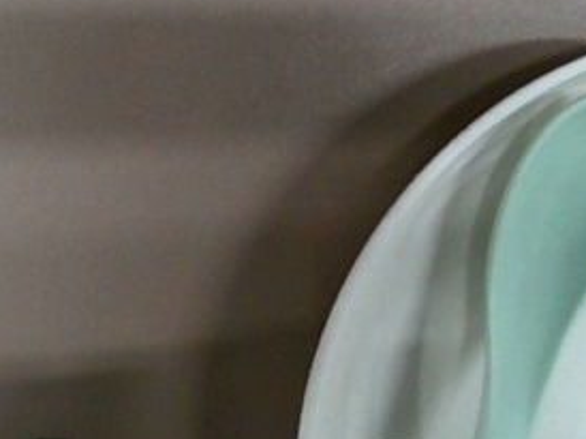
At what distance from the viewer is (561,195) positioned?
204mm

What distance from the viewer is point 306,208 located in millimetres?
207

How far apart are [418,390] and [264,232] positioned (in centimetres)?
6.3

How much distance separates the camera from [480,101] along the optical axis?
214 mm

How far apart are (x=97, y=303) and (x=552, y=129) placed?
0.380 ft

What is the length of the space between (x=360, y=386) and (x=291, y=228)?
45mm

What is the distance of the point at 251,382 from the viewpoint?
21.3 cm

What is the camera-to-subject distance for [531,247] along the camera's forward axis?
206mm

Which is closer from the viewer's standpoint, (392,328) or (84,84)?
(84,84)

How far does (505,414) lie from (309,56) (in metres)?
0.10

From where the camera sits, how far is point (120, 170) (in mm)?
192

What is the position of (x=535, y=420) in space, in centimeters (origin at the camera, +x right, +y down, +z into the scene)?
(6.1, 5.1, 21.1)

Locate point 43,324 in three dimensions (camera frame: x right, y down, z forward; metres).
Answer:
(-0.059, 0.025, 0.195)

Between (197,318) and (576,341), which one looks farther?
(576,341)

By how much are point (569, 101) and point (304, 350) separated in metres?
0.09

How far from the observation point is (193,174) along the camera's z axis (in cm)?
19.7

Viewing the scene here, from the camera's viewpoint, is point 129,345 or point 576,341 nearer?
point 129,345

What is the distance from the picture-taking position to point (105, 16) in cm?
18.4

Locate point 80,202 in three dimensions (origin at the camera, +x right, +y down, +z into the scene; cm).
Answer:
(-4.9, -0.4, 19.2)

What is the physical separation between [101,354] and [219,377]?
3.0 centimetres

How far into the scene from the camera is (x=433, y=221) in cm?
21.3
